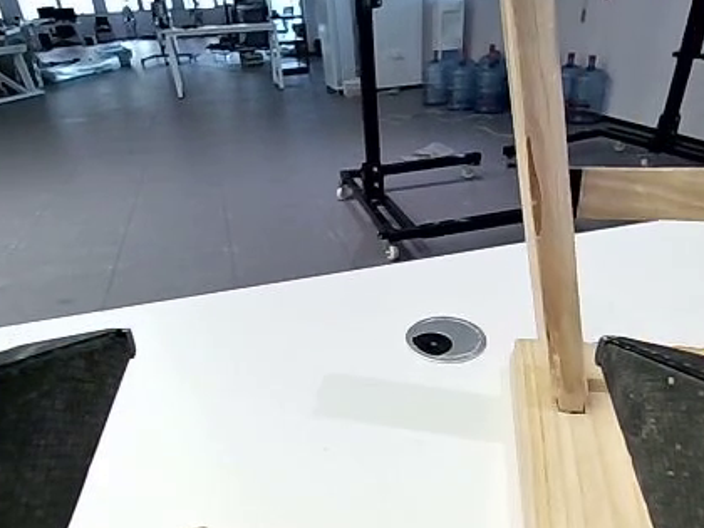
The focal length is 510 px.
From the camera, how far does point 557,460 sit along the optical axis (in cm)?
23.4

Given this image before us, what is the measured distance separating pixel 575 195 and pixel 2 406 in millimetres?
216

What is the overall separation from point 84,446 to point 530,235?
0.195m

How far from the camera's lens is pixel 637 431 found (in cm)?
7.9

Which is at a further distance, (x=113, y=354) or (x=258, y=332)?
(x=258, y=332)

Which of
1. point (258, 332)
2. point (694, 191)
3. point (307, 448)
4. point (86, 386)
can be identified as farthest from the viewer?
point (258, 332)

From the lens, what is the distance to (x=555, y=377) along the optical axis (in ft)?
0.809

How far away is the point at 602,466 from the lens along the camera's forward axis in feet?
0.748

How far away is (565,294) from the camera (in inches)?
8.80

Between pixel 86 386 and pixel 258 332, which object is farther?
pixel 258 332

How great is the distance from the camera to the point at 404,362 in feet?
1.185

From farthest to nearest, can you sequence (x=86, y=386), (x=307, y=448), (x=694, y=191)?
1. (x=307, y=448)
2. (x=694, y=191)
3. (x=86, y=386)

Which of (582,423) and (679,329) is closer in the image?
(582,423)

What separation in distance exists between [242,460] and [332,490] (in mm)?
61

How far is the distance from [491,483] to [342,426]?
97mm

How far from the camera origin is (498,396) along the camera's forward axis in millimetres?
321

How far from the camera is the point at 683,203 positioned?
221 mm

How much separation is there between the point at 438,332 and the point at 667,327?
6.75 inches

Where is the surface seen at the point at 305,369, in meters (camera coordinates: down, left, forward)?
(0.077, 0.033, 0.366)

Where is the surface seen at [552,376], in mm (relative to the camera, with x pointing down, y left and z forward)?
(57, -101, 247)

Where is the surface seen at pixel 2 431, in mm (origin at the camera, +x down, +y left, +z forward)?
(21, 44, 65)

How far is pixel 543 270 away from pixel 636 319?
211 mm

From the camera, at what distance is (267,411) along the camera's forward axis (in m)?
0.331
